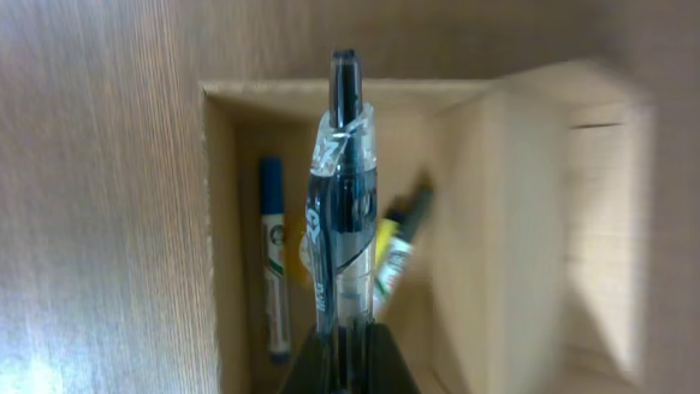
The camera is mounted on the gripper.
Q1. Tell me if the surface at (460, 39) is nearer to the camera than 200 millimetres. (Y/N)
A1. N

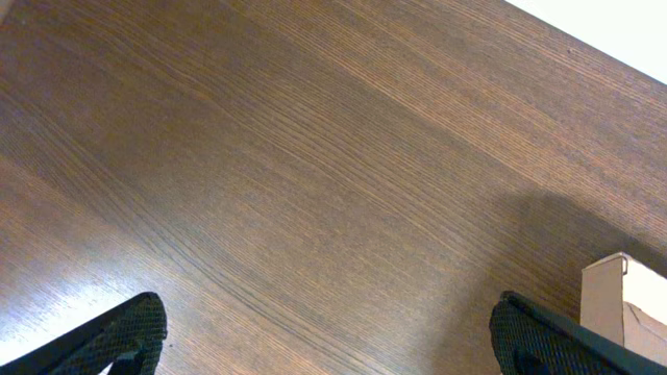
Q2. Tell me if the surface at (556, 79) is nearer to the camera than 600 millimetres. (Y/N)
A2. Y

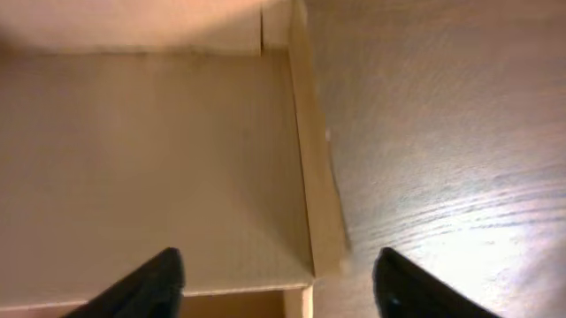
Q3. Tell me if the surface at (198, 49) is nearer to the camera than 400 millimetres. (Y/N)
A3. Y

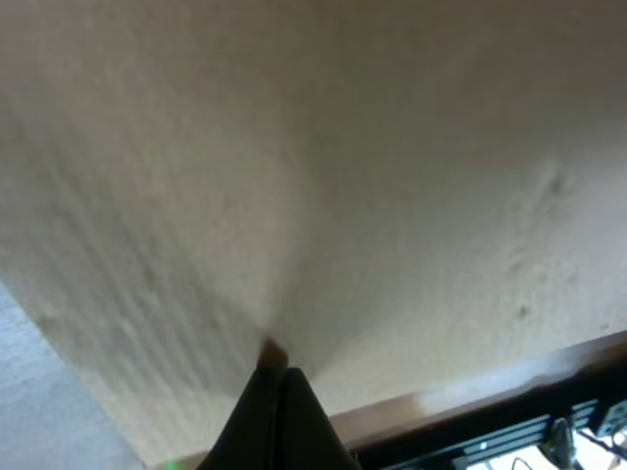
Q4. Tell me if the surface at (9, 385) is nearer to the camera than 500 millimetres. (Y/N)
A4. Y

